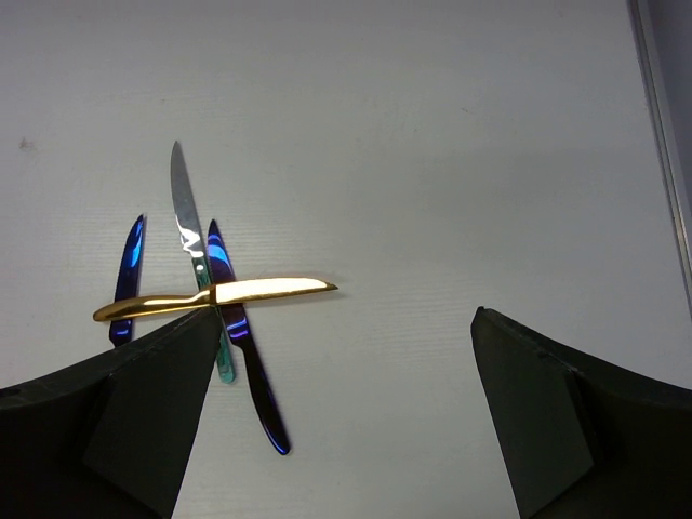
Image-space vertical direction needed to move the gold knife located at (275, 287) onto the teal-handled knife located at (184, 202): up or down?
up
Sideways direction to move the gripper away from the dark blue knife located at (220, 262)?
right
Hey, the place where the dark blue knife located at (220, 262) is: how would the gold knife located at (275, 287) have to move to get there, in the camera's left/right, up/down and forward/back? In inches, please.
left by 2 inches / up by 1 inch / forward by 0 inches
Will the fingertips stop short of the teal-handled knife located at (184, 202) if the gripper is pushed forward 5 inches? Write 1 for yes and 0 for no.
1
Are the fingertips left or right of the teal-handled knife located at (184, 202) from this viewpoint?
right
